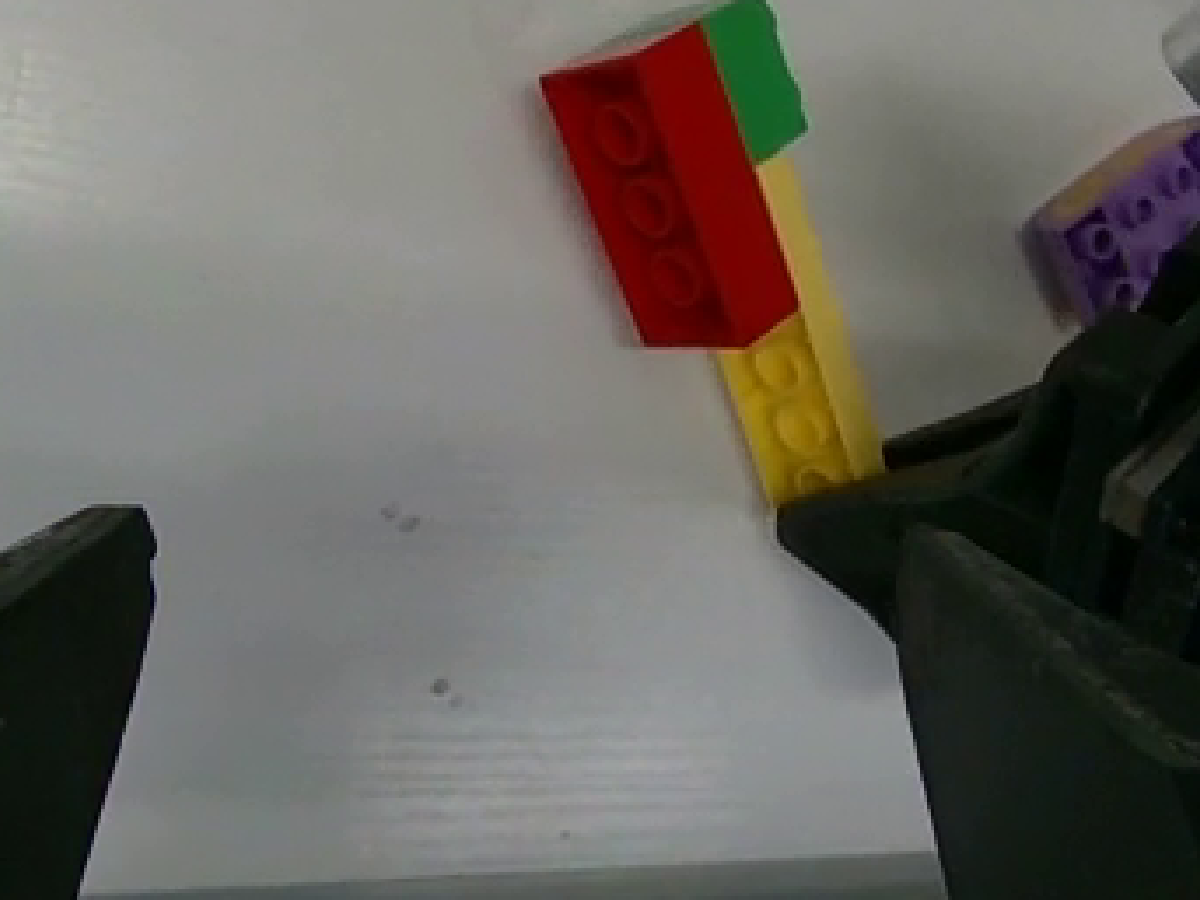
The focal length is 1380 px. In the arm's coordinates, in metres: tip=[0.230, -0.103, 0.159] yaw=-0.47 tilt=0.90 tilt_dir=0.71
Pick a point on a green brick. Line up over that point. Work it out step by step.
Green brick: at (746, 33)
Going straight down, the gripper lands at: (231, 425)
Gap right in the picture ≈ 0.099 m
Gap up in the picture ≈ 0.081 m
Picture right, in the arm's axes = (cos(yaw), sin(yaw)) = (cos(-0.47), sin(-0.47)) = (0.892, -0.453)
Picture up, in the arm's axes = (-sin(yaw), cos(yaw)) = (0.453, 0.892)
Move = gap right × picture right + gap up × picture up = 0.099 × (0.892, -0.453) + 0.081 × (0.453, 0.892) = (0.125, 0.027) m
New position = tip + move = (0.230, -0.103) + (0.125, 0.027) = (0.355, -0.076) m
Distance to move = √(0.125² + 0.027²) = 0.128 m
Lined up before the move (within 0.02 m)? 0.128 ≥ 0.02, so no
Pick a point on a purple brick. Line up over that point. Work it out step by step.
Purple brick: at (1103, 243)
Going straight down, the gripper lands at: (231, 425)
Gap right in the picture ≈ 0.218 m
Gap up in the picture ≈ 0.040 m
Picture right, in the arm's axes = (cos(yaw), sin(yaw)) = (cos(-0.47), sin(-0.47)) = (0.892, -0.453)
Picture up, in the arm's axes = (-sin(yaw), cos(yaw)) = (0.453, 0.892)
Move = gap right × picture right + gap up × picture up = 0.218 × (0.892, -0.453) + 0.040 × (0.453, 0.892) = (0.213, -0.063) m
New position = tip + move = (0.230, -0.103) + (0.213, -0.063) = (0.443, -0.166) m
Distance to move = √(0.213² + (-0.063)²) = 0.222 m
Lined up before the move (within 0.02 m)? 0.222 ≥ 0.02, so no
